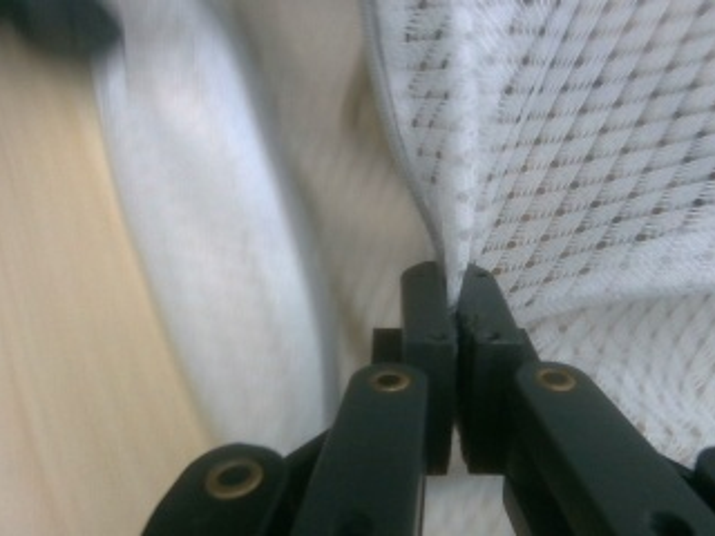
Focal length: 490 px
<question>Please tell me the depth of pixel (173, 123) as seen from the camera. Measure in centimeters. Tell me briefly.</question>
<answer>Somewhere near 15.3 cm.</answer>
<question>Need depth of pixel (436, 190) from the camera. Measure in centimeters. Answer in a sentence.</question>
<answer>I'd say 10.0 cm.</answer>
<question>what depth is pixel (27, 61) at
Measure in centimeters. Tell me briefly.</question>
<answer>15.3 cm, roughly.</answer>
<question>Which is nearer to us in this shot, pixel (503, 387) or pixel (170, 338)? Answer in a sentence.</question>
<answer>Pixel (503, 387) is closest.</answer>
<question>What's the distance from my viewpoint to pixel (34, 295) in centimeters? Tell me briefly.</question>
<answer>Estimated at 13.8 cm.</answer>
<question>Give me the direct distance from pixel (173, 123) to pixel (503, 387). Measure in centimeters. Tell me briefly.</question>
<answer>12.7 cm</answer>
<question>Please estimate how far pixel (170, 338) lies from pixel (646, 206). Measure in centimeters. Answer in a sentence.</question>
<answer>It's about 14.2 cm.</answer>
